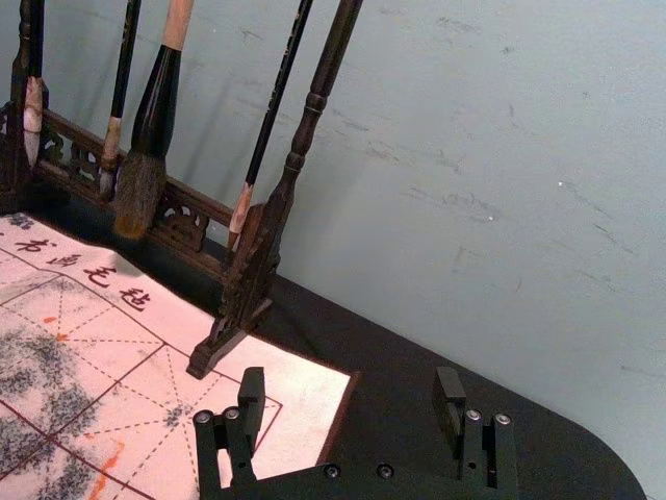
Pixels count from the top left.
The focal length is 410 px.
depth to the spot at <339, 296> (cm) = 44
measured distance the spot at <295, 250> to the spot at <592, 66> (cm) = 30
the spot at <655, 202> camera distance (cm) = 33
